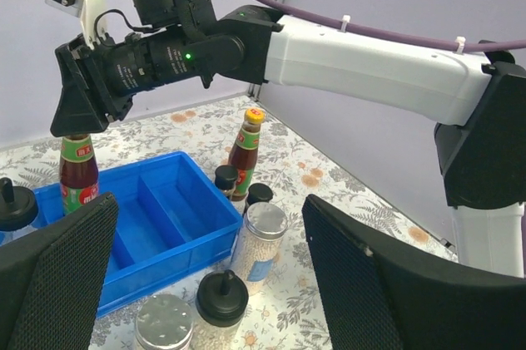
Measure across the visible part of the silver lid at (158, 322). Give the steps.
Real size ~ 5.5 cm
Endpoints: (136, 322), (192, 322)
Size in pixels = 192 - 136 = 56 px
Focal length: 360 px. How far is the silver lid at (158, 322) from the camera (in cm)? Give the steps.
Distance = focal length * real size / size in pixels = 360 * 5.5 / 56 = 35.4 cm
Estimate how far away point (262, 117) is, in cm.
60.9
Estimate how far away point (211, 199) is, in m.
0.604
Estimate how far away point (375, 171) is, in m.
0.877
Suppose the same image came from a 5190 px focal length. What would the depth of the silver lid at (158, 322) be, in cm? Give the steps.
Distance = focal length * real size / size in pixels = 5190 * 5.5 / 56 = 509.7 cm
